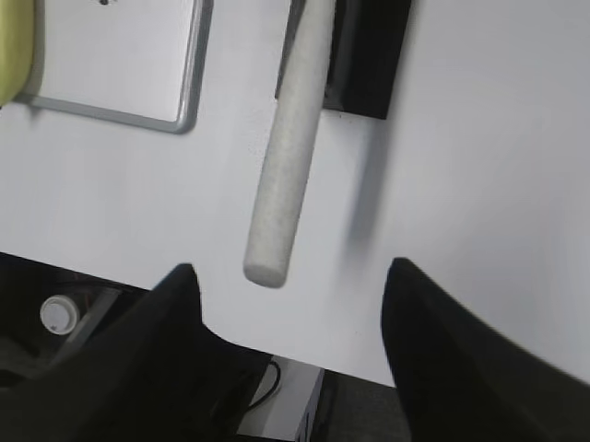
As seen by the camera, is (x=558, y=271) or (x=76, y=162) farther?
(x=76, y=162)

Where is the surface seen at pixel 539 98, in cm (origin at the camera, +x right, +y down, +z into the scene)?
(15.4, -6.8, 29.0)

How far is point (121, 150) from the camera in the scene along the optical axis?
337 millimetres

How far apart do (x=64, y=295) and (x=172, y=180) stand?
898 mm

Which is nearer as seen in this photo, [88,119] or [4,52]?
[4,52]

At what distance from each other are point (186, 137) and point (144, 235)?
0.081m

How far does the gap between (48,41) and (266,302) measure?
247 millimetres

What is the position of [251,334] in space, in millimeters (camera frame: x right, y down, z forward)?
(-34, 98, 341)

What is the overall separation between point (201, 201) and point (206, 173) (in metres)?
0.021

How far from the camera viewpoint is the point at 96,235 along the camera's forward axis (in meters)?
0.348

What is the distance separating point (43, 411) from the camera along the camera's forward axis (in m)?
0.063

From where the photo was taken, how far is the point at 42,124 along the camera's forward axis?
34.3 centimetres

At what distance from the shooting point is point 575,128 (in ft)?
0.949

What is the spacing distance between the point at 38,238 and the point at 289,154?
10.81 inches

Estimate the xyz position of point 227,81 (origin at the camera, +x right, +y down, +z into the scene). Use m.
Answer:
(-0.049, -0.087, 0.320)

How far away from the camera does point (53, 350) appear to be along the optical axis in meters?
1.202

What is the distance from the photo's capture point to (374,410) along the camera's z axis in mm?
1048

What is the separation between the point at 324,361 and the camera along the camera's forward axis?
1.098 feet

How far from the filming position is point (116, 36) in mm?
321

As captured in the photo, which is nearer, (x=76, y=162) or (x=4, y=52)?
(x=4, y=52)

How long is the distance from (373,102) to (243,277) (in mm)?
156
